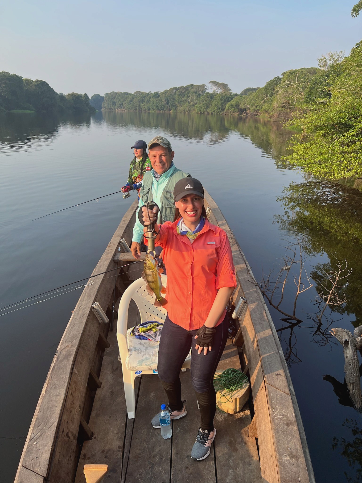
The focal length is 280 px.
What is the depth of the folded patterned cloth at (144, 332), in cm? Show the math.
Edges: (130, 331), (160, 334)
True size ≈ 33.4 cm
Size in the image = √((160 − 130)² + (334 − 331)²) = 30 px
Distance from the camera = focal length × true size ÷ size in the image = 280 × 33.4 ÷ 30 = 311.7 cm
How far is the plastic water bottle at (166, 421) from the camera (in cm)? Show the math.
Edges: (163, 404), (167, 438)
True size ≈ 33.9 cm
Size in the image = √((167 − 163)² + (438 − 404)²) = 34 px
Distance from the camera = focal length × true size ÷ size in the image = 280 × 33.9 ÷ 34 = 279.2 cm
